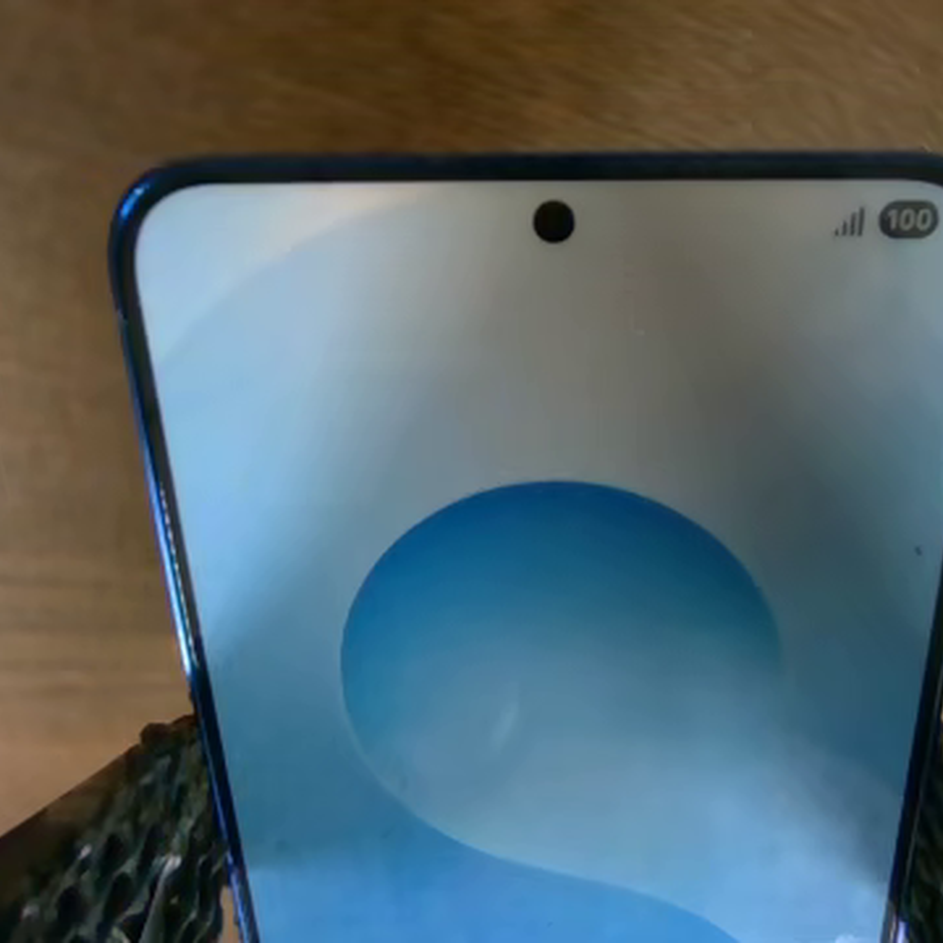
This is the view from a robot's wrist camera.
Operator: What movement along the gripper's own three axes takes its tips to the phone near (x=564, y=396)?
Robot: Approximately 0.1 centimetres left, 4.5 centimetres up and 0.1 centimetres back.
